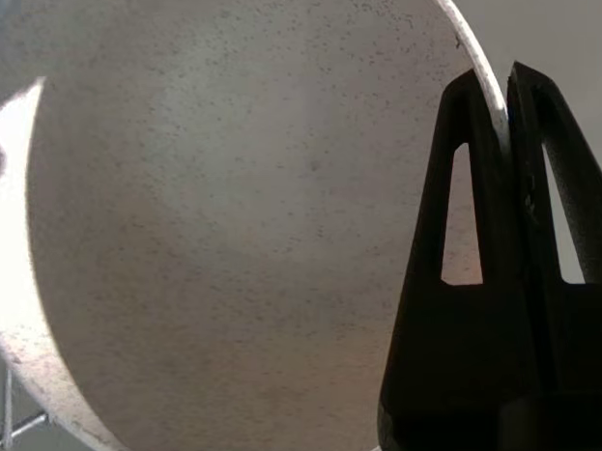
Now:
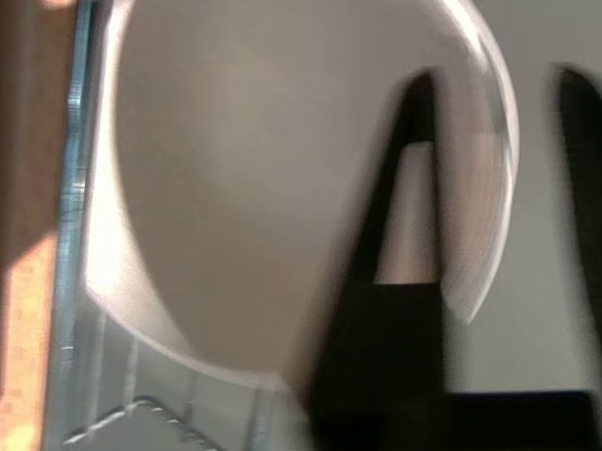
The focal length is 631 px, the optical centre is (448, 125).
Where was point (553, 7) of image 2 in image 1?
out of view
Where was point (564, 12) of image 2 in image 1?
out of view
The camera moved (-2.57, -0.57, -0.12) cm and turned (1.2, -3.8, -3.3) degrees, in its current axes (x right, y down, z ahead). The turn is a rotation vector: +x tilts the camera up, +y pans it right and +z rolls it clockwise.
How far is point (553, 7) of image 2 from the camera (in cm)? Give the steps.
In image 1: out of view, so can't triangulate
Estimated depth ≈ 26.4 cm
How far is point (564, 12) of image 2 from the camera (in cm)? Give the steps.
In image 1: out of view, so can't triangulate
Estimated depth ≈ 26.2 cm
